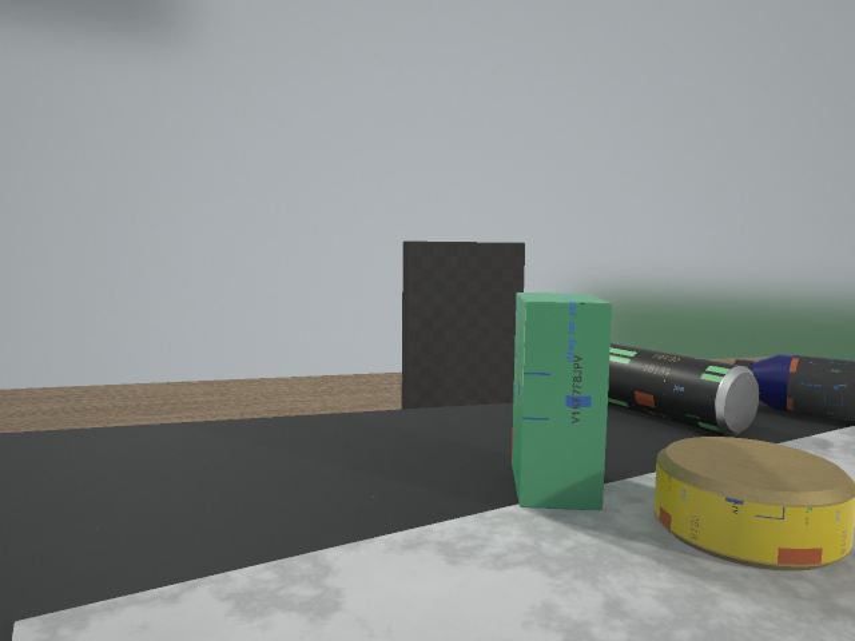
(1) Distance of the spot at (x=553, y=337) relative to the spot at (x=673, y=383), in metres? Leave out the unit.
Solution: 0.21
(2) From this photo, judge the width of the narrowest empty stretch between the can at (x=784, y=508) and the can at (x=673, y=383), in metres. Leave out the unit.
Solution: 0.11
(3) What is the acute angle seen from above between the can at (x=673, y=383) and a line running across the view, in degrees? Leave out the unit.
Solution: 57
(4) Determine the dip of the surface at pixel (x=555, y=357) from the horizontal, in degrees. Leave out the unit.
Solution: 90
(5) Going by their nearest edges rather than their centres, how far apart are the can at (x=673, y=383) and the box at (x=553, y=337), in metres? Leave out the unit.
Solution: 0.13
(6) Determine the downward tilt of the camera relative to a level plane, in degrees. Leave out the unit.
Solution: 7
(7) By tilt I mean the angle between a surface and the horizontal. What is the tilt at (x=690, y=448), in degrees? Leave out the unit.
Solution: 0
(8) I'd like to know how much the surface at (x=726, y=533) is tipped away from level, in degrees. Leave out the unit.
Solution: 90
